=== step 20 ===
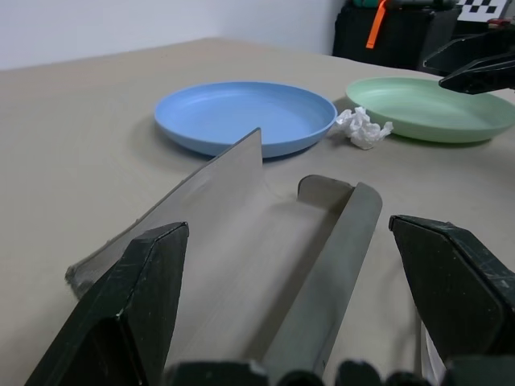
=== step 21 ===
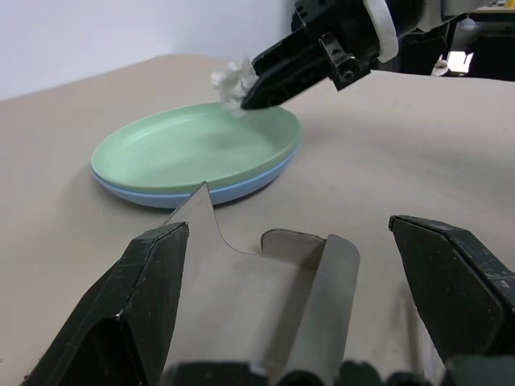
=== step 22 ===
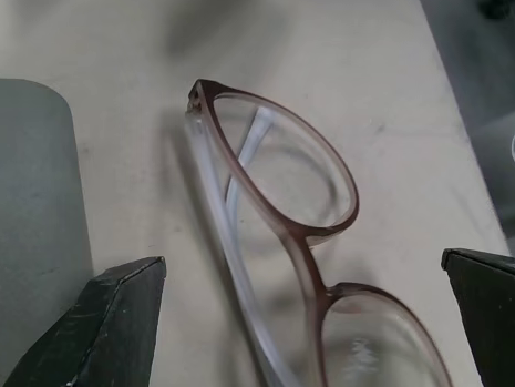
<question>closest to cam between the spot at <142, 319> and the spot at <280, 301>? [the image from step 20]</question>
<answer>Of the spot at <142, 319> and the spot at <280, 301>, the shallower in depth is the spot at <142, 319>.</answer>
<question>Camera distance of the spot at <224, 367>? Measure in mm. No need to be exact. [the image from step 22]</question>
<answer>Looking through the camera, the spot at <224, 367> is about 109 mm away.</answer>
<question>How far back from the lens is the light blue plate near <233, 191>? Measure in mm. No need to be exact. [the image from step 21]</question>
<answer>Judging by eye, the light blue plate near <233, 191> is 243 mm from the camera.</answer>
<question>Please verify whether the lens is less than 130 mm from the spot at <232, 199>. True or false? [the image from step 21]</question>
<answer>false</answer>
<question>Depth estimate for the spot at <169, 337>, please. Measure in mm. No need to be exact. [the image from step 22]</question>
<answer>The image puts the spot at <169, 337> at a depth of 111 mm.</answer>
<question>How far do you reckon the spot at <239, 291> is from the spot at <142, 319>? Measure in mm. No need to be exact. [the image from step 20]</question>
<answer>Taking depth into account, the spot at <239, 291> and the spot at <142, 319> are 108 mm apart.</answer>
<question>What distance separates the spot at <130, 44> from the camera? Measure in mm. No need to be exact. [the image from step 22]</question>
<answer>The depth of the spot at <130, 44> is 155 mm.</answer>
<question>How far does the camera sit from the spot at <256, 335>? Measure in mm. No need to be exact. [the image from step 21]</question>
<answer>The distance between the lens and the spot at <256, 335> is 159 mm.</answer>
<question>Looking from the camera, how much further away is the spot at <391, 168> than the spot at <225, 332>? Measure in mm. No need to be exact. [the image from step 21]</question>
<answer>Relative to the camera, the spot at <391, 168> is deeper than the spot at <225, 332> by 120 mm.</answer>
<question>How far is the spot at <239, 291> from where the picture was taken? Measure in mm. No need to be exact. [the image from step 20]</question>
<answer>The spot at <239, 291> appears at a camera distance of 167 mm.</answer>
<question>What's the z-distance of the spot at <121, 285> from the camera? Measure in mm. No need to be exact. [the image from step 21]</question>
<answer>The z-distance from the camera to the spot at <121, 285> is 64 mm.</answer>
